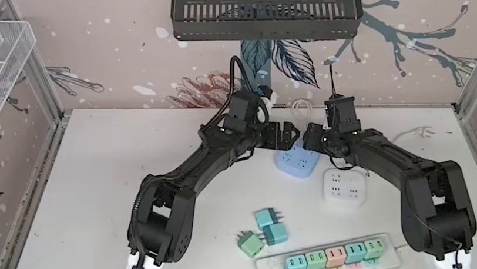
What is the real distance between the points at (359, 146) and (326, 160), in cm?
30.1
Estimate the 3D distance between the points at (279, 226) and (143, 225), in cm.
37.9
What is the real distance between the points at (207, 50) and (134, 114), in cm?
28.7
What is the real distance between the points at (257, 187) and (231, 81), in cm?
28.3
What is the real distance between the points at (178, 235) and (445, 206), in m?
0.420
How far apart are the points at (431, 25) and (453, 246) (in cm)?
63.6
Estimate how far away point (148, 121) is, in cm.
123.7
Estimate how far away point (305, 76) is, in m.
1.211
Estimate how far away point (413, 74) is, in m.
1.195
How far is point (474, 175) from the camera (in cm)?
109.4
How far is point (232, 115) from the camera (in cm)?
90.8
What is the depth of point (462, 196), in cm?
65.5
